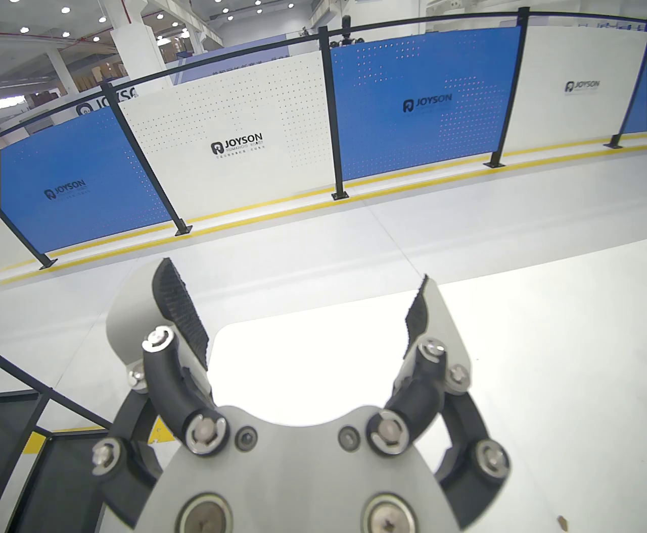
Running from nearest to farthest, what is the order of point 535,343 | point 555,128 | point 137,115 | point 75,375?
point 535,343
point 75,375
point 137,115
point 555,128

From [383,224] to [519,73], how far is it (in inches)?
61.96

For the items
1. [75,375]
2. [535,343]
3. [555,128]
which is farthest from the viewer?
[555,128]

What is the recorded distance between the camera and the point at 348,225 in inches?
68.94

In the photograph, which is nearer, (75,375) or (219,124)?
(75,375)

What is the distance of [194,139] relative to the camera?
1.72 m

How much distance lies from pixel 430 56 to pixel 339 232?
4.457 feet

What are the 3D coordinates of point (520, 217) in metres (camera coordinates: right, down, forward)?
(1.378, -0.330, 1.477)

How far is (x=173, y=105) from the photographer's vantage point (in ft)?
5.14

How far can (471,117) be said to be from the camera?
182.8 cm

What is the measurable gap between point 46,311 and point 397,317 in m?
2.51

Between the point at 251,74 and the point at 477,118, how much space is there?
1763 mm

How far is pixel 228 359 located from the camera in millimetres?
414

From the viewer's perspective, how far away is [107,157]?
5.581 feet

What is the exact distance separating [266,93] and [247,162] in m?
0.49

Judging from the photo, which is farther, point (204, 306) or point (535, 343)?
point (204, 306)

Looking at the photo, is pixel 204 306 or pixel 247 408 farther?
pixel 204 306

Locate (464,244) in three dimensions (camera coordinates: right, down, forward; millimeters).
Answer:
(945, -150, 1407)

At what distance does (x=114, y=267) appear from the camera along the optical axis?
194.9cm

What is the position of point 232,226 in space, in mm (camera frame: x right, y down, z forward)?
(-620, -356, 2026)

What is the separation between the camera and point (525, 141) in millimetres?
1996

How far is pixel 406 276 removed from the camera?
1308mm

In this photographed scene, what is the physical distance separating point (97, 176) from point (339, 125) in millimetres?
1892
